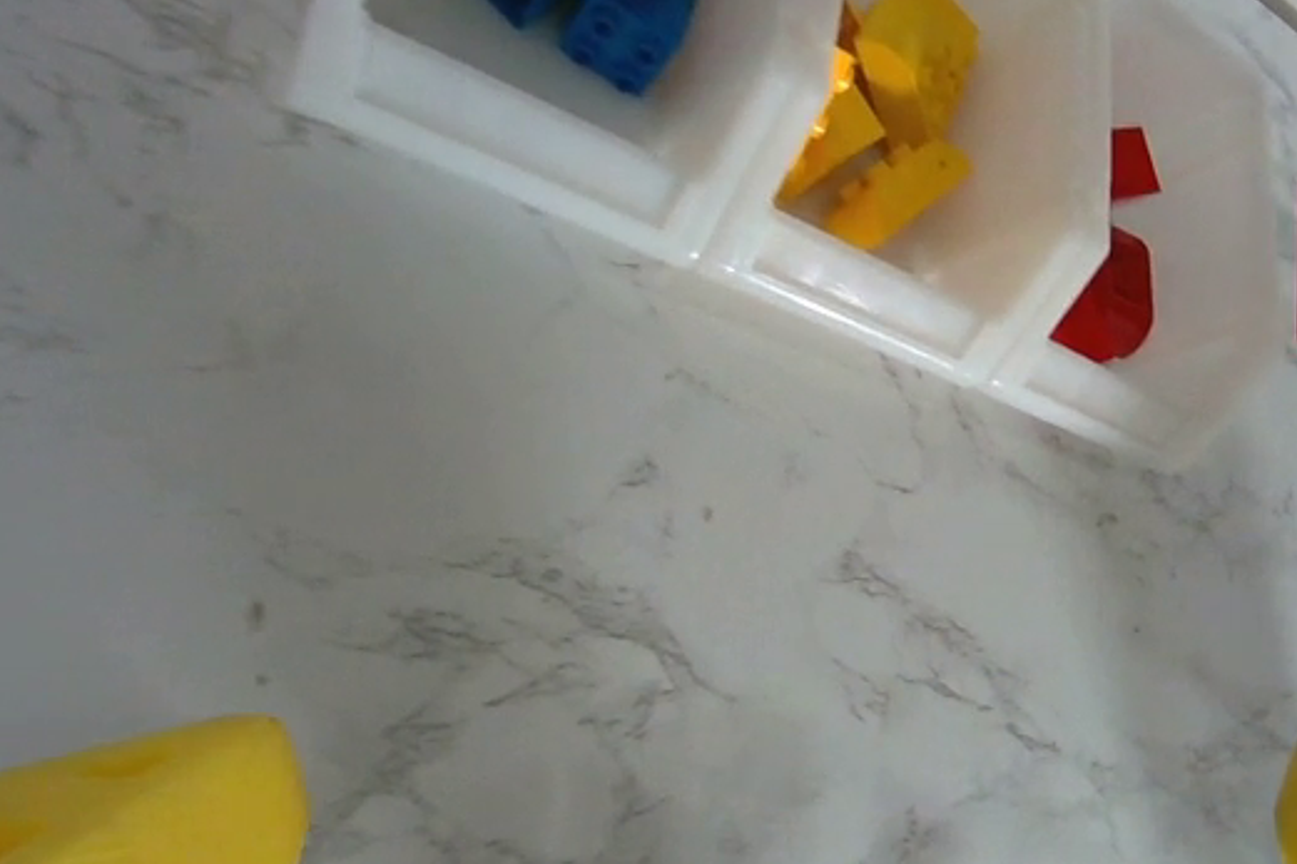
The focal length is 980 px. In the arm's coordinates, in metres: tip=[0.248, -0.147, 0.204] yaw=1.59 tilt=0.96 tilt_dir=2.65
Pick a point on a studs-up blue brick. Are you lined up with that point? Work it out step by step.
Studs-up blue brick: at (626, 31)
Where the gripper would land, going straight down: (360, 753)
Error right in the image ≈ 0.047 m
Error up in the image ≈ 0.224 m
Image right, in the arm's axes = (cos(yaw), sin(yaw)) = (cos(1.59), sin(1.59)) = (-0.019, 1.000)
Image up, in the arm's axes = (-sin(yaw), cos(yaw)) = (-1.000, -0.019)
Move = error right * image right + error up * image up = 0.047 * (-0.019, 1.000) + 0.224 * (-1.000, -0.019) = (-0.225, 0.043) m
Target = tip + move = (0.248, -0.147) + (-0.225, 0.043) = (0.023, -0.104) m
Distance to move = sqrt((-0.225)^2 + 0.043^2) = 0.229 m
Lined up (within 0.02 m)? 0.229 >= 0.02, so no
